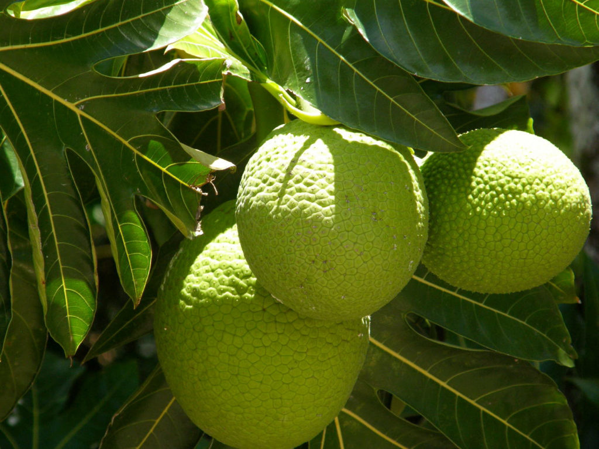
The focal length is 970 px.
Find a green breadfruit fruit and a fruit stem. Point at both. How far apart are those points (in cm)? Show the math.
Green breadfruit fruit: at (331, 219), depth ~ 65.5 cm
Fruit stem: at (294, 109), depth ~ 71.8 cm
Gap across the image ~ 8.5 cm
Depth gap = 71.8 - 65.5 = 6.3 cm
Straight-line distance = sqrt(gap across the image**2 + depth gap**2) = sqrt(8.5**2 + 6.3**2) = 10.6 cm
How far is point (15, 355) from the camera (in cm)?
82.9
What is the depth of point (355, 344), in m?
0.746
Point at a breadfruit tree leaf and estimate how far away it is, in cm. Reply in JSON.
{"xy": [493, 317], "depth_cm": 86.8}
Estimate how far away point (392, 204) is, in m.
0.669
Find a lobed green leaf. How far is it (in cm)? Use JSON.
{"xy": [468, 389], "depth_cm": 87.2}
